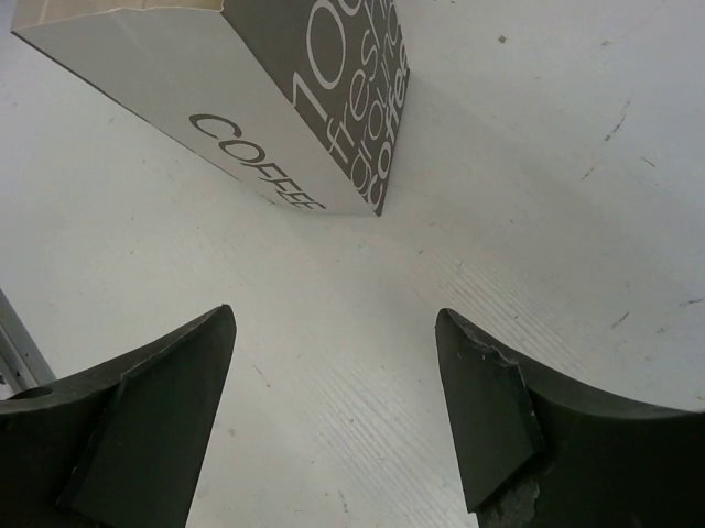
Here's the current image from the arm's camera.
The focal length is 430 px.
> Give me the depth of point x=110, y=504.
7.5 cm
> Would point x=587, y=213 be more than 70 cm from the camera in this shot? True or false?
false
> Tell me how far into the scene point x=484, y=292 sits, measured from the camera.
30.9 cm
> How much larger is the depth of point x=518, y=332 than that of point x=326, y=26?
10.0 cm
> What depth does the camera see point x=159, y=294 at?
38.2 cm
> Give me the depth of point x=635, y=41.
31.0 cm
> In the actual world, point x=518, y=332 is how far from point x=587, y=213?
9.7 cm
